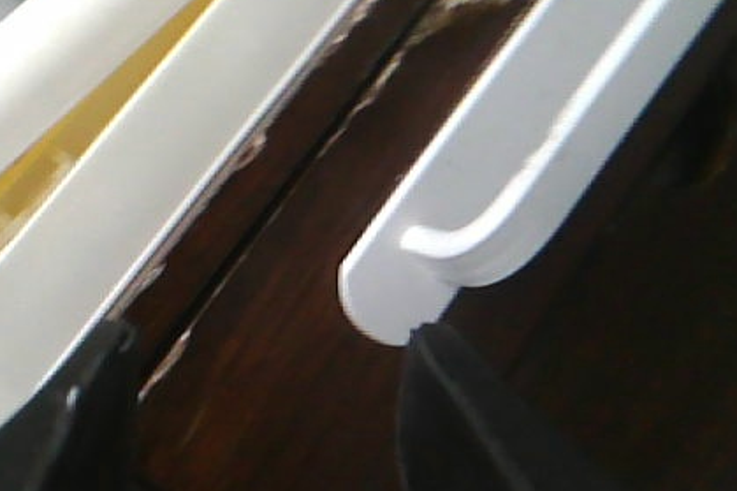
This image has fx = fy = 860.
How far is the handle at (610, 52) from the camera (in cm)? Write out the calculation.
Physical size ~ 3.5 cm
Edge pixels: (541, 0), (657, 88)
Size in pixels = sqrt((657 - 541)**2 + (88 - 0)**2) = 146 px
Depth = focal length * physical size / size in pixels = 860 * 3.5 / 146 = 20.6 cm
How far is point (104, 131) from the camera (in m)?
0.205
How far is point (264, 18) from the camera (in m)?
0.214
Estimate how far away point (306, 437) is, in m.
0.207
